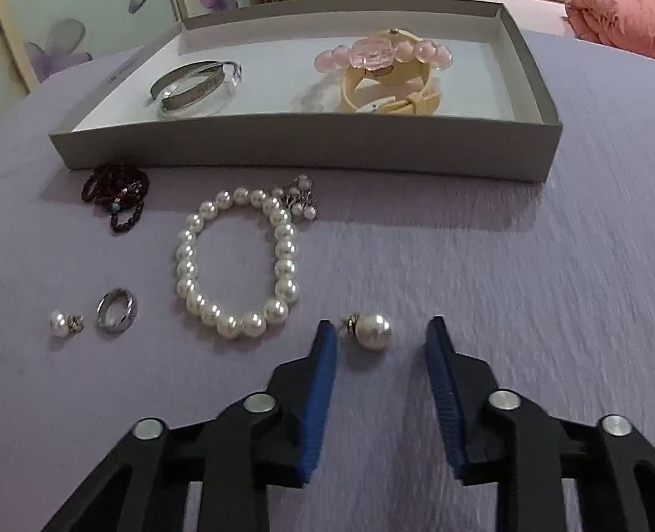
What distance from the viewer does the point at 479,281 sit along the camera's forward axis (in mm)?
138

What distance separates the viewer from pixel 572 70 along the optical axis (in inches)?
8.90

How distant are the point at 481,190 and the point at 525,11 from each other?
1406 mm

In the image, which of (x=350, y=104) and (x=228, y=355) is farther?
(x=350, y=104)

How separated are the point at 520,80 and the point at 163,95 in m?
0.277

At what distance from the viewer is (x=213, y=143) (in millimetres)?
186

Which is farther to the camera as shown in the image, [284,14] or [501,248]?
[284,14]

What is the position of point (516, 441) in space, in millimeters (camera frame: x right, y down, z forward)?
(35, 35, 61)

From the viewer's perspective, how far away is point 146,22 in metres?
1.083

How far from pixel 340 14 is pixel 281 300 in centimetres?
28.5

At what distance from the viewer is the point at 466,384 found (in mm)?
83

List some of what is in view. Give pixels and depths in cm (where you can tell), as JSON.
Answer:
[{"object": "pink bead bracelet", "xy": [383, 56]}, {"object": "single pearl earring", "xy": [372, 329], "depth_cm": 12.6}, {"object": "purple cloth", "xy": [628, 267], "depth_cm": 12.7}, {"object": "lavender tabletop", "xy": [628, 297], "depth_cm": 11.9}]

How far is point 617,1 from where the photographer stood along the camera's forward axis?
634 millimetres

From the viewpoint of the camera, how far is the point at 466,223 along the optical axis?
155 millimetres

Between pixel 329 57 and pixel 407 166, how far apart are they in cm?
9.1

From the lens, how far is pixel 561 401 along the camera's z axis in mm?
105

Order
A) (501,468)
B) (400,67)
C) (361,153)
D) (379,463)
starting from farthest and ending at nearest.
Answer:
(400,67)
(361,153)
(379,463)
(501,468)

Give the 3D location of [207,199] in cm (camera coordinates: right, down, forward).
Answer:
(-6.4, -3.4, 19.0)
